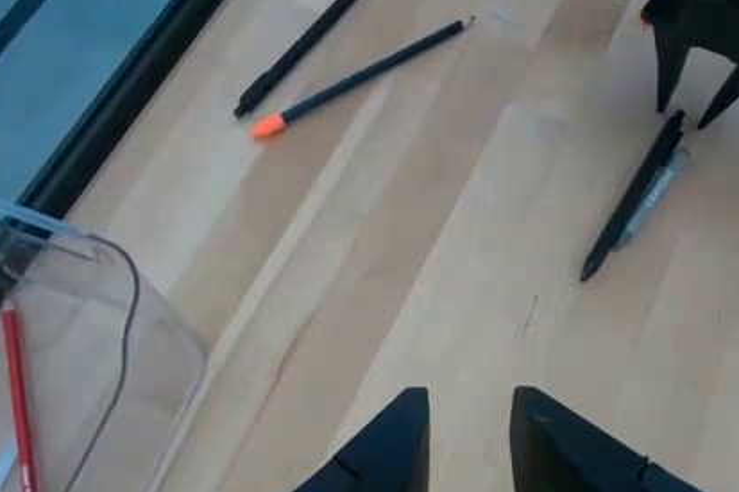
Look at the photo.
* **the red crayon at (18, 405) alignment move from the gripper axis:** left 25 centimeters / down 11 centimeters
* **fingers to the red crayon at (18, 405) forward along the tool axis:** 21 centimeters
